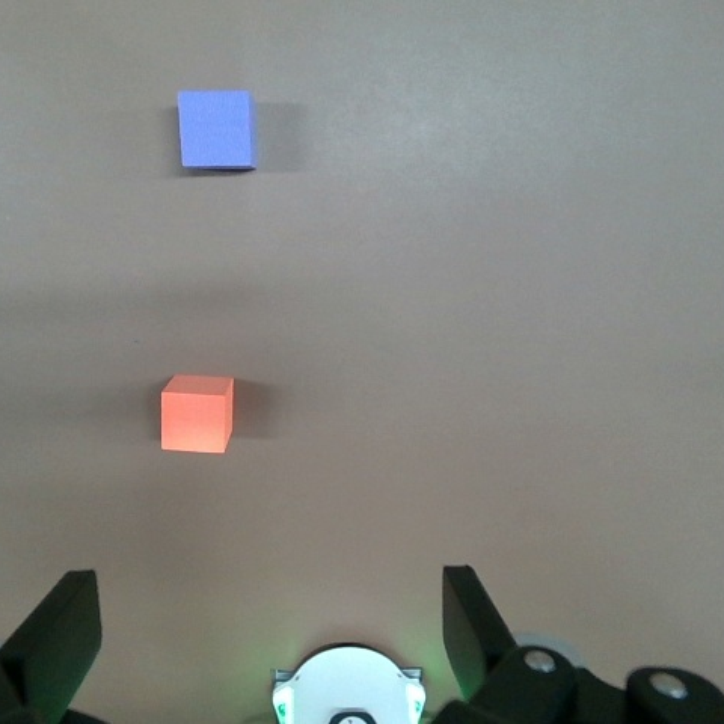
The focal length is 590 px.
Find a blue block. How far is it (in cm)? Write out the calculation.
Position in the image: (217, 119)
Endpoints: (217, 91), (217, 168)
Apparent size = 168 − 91 = 77 px
Physical size ≈ 6.1 cm
Depth = focal length × physical size ÷ apparent size = 590 × 6.1 ÷ 77 = 46.7 cm
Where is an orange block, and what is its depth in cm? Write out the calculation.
Position in the image: (196, 403)
Endpoints: (194, 452), (198, 376)
Apparent size = √((198 − 194)² + (452 − 376)²) = 76 px
Physical size ≈ 7.7 cm
Depth = focal length × physical size ÷ apparent size = 590 × 7.7 ÷ 76 = 59.8 cm
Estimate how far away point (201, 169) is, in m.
0.56
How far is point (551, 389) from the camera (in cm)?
61.6
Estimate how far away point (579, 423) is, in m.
0.63
